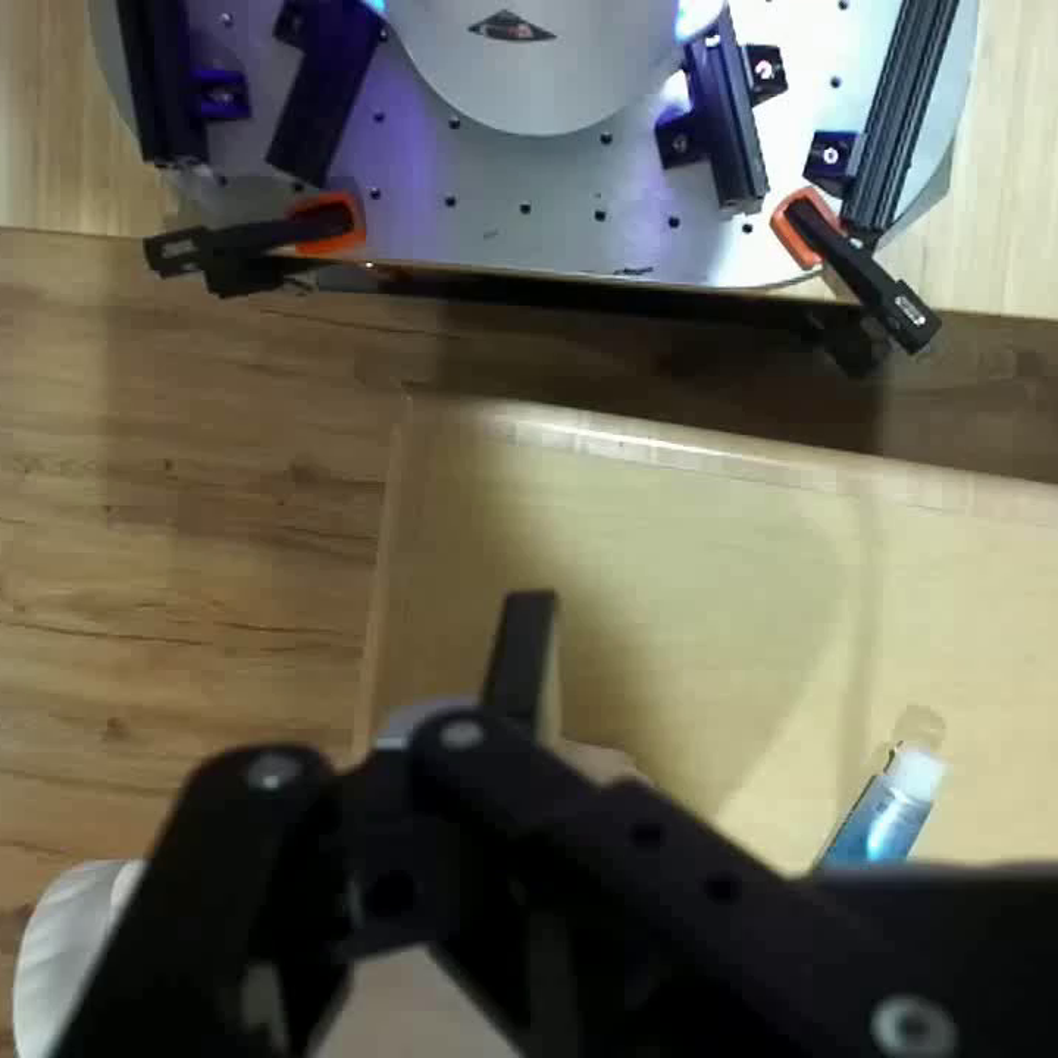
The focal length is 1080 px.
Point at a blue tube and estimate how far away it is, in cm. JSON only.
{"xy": [883, 810], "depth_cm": 66.5}
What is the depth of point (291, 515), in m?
1.357
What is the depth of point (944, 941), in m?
0.089
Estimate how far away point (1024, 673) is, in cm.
67.8
